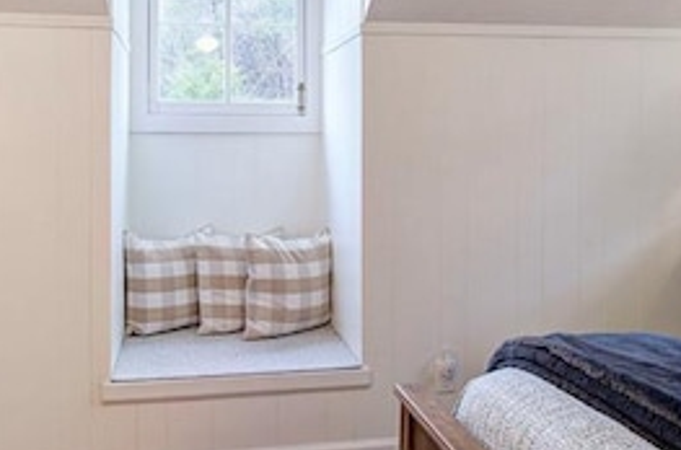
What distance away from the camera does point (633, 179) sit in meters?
2.73

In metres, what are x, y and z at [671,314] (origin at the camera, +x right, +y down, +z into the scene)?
(1.32, 0.34, 2.84)

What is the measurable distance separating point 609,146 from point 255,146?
1.48m

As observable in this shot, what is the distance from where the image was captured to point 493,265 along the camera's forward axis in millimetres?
2624

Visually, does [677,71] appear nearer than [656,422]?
No

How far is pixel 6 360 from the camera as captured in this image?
7.31 ft

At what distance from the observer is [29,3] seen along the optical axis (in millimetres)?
2058

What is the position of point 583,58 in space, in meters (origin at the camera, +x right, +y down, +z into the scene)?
(0.95, -0.67, 2.62)

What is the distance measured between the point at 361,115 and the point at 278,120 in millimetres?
658

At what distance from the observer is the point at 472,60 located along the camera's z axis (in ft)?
8.24

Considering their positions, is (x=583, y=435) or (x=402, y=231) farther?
(x=402, y=231)

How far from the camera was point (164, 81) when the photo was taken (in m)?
2.87

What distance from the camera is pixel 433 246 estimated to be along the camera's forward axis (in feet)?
8.35

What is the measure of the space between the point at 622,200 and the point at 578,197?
190 mm

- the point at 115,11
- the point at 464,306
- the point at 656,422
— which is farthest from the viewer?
the point at 464,306

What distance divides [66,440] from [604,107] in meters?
2.34

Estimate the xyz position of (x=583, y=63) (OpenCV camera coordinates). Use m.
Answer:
(0.95, -0.65, 2.62)

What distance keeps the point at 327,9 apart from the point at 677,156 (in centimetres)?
156

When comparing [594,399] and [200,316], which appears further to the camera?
[200,316]

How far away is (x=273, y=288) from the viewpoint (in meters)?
2.69

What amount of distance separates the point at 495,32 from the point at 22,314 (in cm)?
198

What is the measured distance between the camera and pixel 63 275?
224cm

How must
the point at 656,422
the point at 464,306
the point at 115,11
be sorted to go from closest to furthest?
the point at 656,422, the point at 115,11, the point at 464,306
